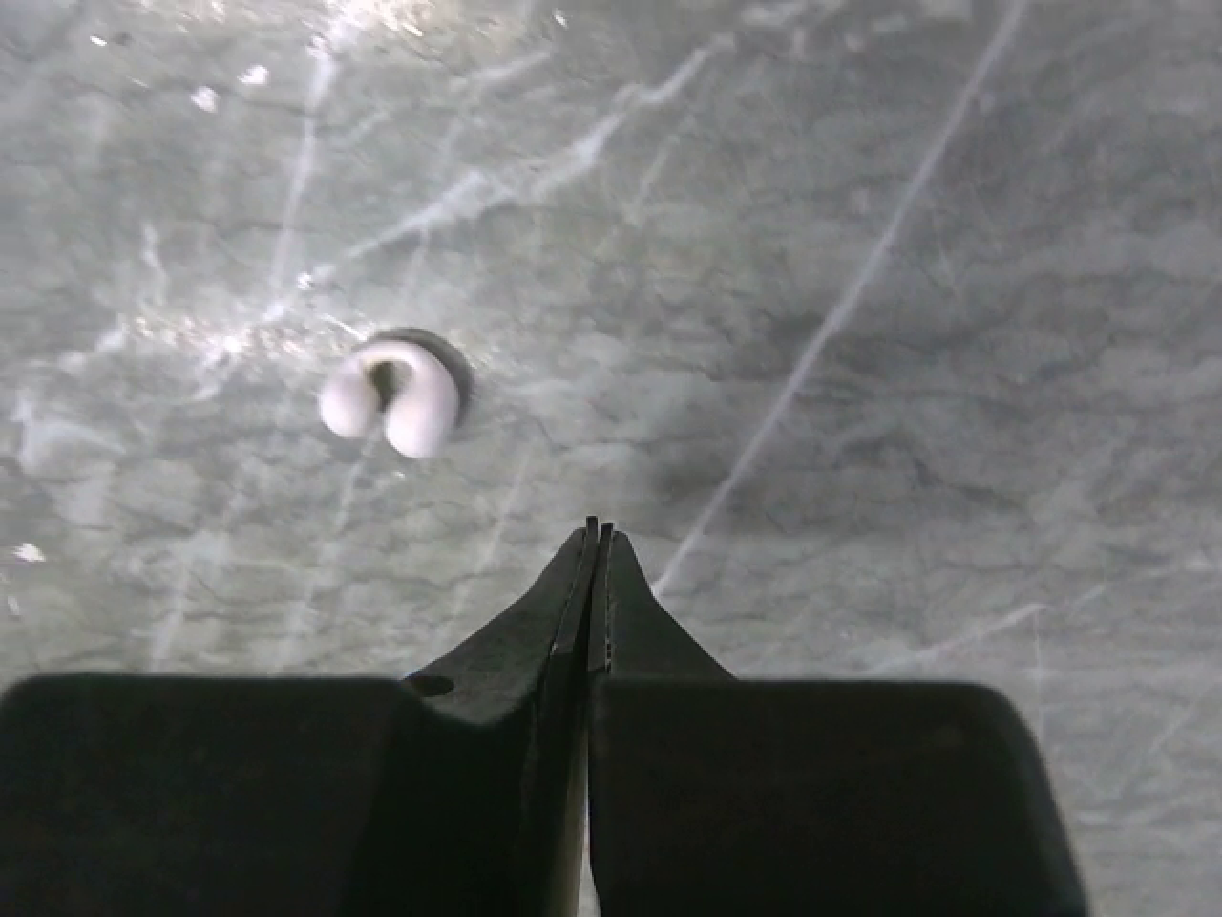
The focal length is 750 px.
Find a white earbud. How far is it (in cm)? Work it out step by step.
Position in the image: (422, 411)
Edges: (333, 376), (457, 413)
Apparent size = √((457 - 333)² + (413 - 376)²) = 129 px
Physical size ≈ 2.7 cm
Depth = focal length · physical size / apparent size = 750 · 2.7 / 129 = 15.7 cm
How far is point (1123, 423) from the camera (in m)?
0.160
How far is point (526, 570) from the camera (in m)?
0.180
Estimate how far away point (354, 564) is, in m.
0.181
